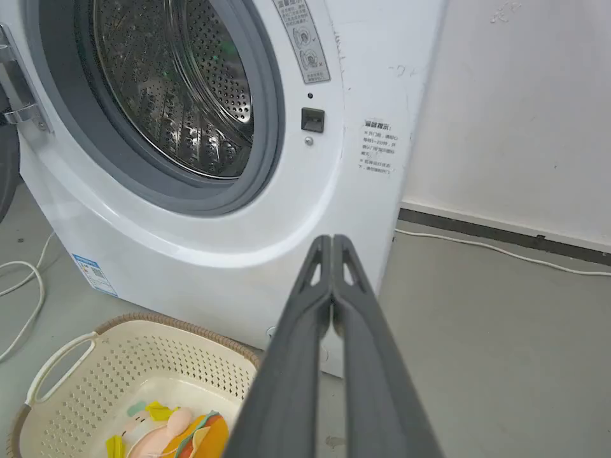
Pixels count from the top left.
Prompt: Any basket in view?
Response: yes

